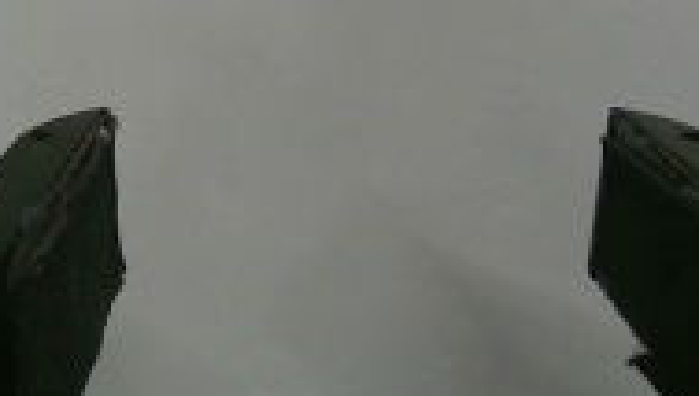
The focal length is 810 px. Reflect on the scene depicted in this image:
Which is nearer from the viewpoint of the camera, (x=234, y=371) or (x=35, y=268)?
(x=35, y=268)

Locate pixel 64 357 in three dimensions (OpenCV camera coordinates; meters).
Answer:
(-0.028, 0.016, 0.079)

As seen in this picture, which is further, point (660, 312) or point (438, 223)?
point (438, 223)

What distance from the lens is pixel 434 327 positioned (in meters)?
0.132

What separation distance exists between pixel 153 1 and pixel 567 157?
0.087 metres

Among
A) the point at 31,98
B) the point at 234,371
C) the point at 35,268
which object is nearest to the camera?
the point at 35,268

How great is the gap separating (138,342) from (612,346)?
0.245ft

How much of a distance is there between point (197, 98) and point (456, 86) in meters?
0.049

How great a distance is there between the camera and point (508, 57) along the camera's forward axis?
0.153 meters

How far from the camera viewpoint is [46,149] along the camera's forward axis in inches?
3.34

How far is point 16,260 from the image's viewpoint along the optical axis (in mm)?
68

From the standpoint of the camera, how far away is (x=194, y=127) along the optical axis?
0.148 metres

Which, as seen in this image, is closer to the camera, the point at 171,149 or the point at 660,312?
the point at 660,312

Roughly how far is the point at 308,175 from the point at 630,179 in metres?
0.064

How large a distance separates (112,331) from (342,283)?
0.127 ft

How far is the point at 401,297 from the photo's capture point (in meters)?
0.134

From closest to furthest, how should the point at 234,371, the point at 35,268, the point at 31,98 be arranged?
1. the point at 35,268
2. the point at 234,371
3. the point at 31,98

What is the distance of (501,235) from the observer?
138mm

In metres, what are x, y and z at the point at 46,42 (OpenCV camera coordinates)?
(-0.062, -0.032, 0.157)

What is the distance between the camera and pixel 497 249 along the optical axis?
0.449ft

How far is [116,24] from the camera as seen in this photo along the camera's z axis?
0.521 feet

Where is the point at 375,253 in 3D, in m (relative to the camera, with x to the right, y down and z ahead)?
(0.004, 0.009, 0.137)
